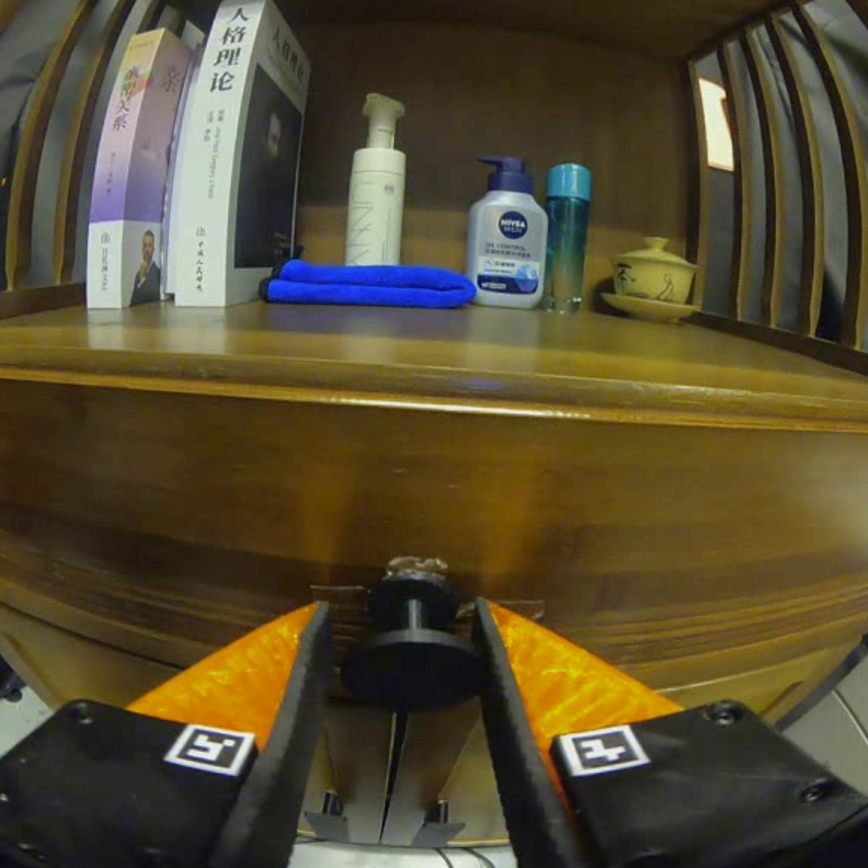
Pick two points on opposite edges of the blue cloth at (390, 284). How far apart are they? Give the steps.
True span ≈ 13.7 cm
Edge pixels: (266, 280), (474, 287)
Span in pixels = √((474 - 266)² + (287 - 280)²) = 208 px
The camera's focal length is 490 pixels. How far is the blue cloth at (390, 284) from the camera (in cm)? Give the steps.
Distance = focal length · true span / span in pixels = 490 · 13.7 / 208 = 32.3 cm
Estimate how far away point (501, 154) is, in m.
0.422
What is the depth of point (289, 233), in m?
0.395
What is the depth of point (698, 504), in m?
0.128
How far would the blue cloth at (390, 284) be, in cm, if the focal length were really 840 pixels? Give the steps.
Distance = focal length · true span / span in pixels = 840 · 13.7 / 208 = 55.3 cm
